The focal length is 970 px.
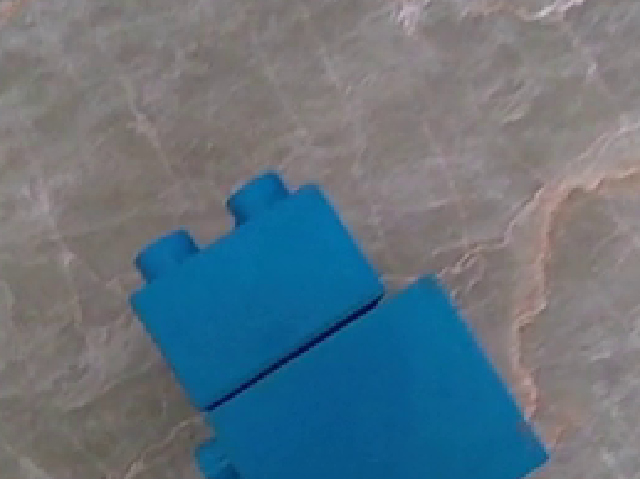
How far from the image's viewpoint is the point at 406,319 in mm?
137

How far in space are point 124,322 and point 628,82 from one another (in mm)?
98

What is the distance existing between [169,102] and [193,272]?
46 millimetres

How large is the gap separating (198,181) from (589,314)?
72mm

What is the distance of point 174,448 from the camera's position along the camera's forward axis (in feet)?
0.54

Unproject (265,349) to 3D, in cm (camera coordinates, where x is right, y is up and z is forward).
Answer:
(-0.8, -1.6, 13.6)

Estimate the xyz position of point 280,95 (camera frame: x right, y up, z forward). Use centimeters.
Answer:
(-0.7, 2.5, 17.4)

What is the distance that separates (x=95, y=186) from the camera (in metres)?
0.17

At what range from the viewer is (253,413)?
0.13m

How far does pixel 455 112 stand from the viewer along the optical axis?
0.571 feet

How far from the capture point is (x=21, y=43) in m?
0.17

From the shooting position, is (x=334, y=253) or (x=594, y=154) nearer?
(x=334, y=253)

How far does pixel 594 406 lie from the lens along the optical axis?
16.6cm

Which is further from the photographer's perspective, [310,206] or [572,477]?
[572,477]

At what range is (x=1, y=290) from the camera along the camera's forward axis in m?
0.17

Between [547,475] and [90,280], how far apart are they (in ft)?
0.28

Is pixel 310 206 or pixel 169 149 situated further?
pixel 169 149

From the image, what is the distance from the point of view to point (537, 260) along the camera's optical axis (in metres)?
0.17

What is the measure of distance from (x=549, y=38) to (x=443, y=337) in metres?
0.07

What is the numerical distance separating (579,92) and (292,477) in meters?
0.09

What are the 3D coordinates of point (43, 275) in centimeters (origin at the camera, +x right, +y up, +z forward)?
(-4.7, -0.6, 16.8)
